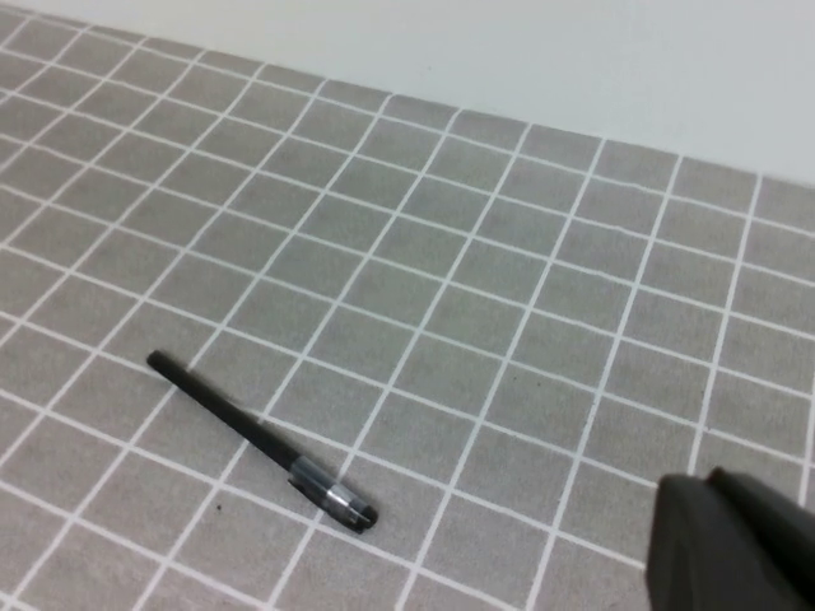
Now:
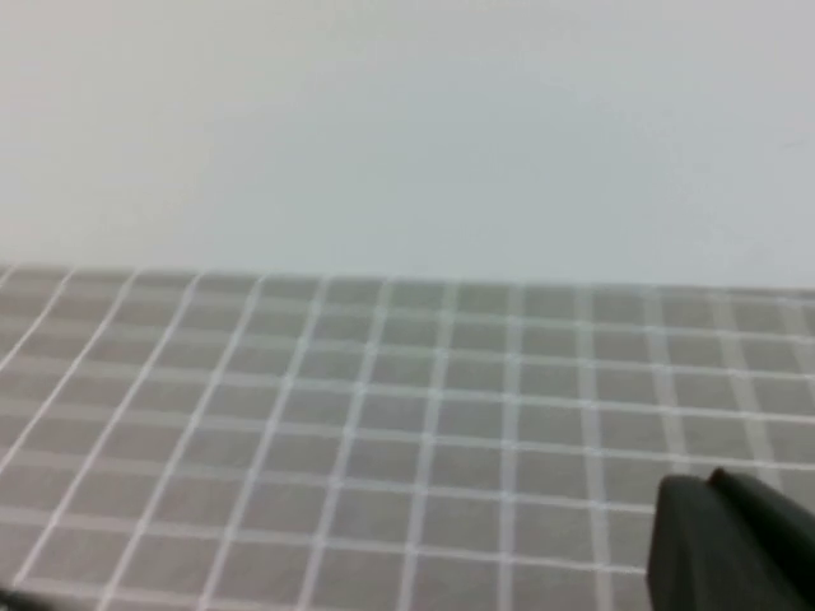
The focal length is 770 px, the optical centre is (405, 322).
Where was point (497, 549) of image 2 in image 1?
hidden
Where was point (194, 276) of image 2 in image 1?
[479, 118]
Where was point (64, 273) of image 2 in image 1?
[344, 86]
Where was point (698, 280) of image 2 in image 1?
out of view
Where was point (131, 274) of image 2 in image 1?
[413, 101]
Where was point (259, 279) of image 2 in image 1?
[551, 135]
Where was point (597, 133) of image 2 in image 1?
out of view
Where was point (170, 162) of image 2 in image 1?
out of view
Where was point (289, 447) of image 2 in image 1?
[571, 351]
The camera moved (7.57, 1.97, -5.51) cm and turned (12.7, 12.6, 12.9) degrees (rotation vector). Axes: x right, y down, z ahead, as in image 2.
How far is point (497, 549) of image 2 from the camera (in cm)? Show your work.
Match in image 1: hidden, so can't triangulate
Depth by eye ≈ 38.9 cm
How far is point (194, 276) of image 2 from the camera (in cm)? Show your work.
Match in image 1: (479, 118)
Lens distortion: small
Corrected for the turn = (479, 118) rotated by (-12.7, -12.6, -12.9) degrees = (283, 299)
Shift in x = 283 - 194 = 89 px
Pixels from centre = 283 - 405 = -122 px
Depth = (focal length * move right - pixels from centre * move ahead) / shift = (770 * 7.57 - (-122) * (-5.51)) / 89 = (5828.9 - 672.22) / 89 = 5156.68 / 89 = 57.9 cm
